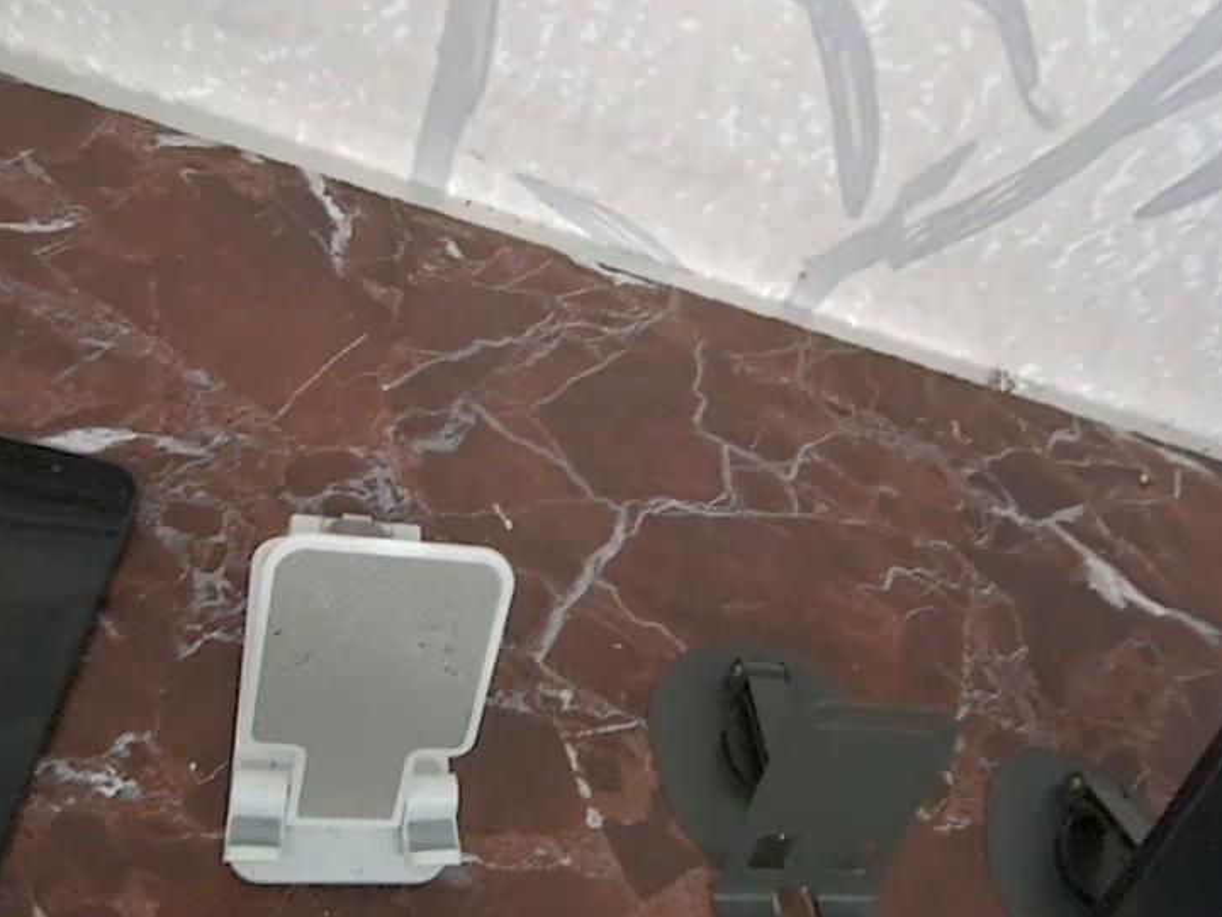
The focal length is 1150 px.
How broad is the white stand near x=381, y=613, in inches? 2.6
